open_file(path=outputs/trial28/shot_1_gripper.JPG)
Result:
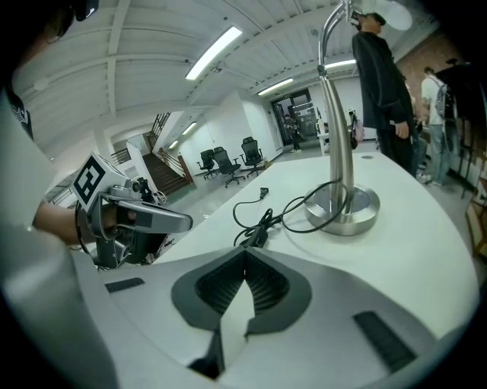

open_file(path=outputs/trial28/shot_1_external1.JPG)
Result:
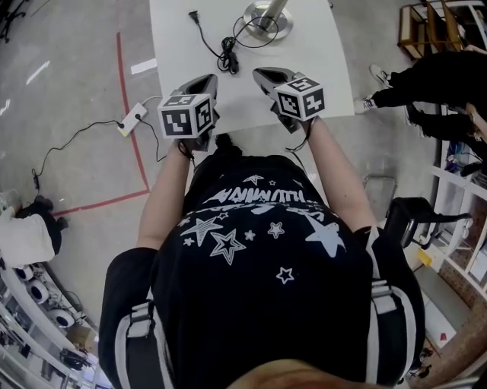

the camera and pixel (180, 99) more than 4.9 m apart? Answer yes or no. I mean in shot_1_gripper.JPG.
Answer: no
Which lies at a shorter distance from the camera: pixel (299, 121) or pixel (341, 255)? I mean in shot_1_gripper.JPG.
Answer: pixel (341, 255)
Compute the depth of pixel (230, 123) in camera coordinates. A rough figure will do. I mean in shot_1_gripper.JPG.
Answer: 3.5 m
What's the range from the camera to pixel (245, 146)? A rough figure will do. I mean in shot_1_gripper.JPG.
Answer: 3.3 m
